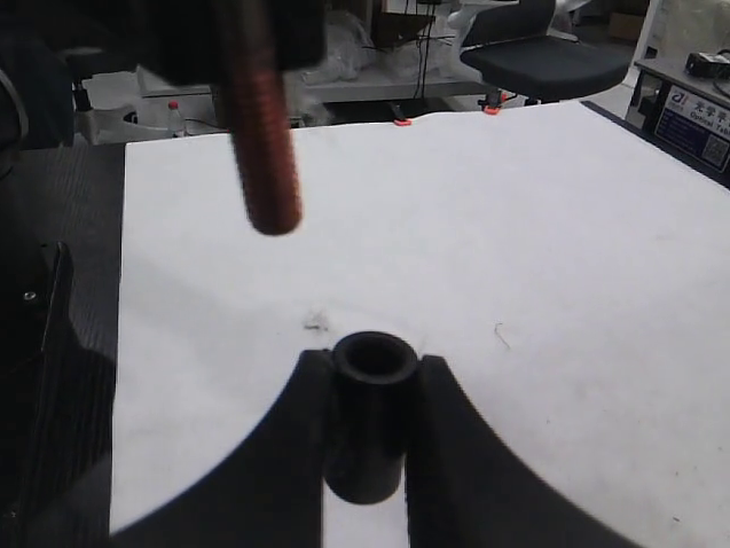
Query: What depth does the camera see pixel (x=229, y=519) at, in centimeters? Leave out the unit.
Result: 6.7
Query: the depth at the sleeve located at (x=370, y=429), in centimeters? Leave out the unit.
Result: 11.2
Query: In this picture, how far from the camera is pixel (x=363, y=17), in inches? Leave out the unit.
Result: 97.9
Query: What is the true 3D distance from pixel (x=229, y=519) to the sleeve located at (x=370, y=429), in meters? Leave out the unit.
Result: 0.048
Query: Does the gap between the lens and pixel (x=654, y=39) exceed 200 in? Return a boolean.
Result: false
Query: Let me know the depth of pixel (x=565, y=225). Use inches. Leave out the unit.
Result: 20.1
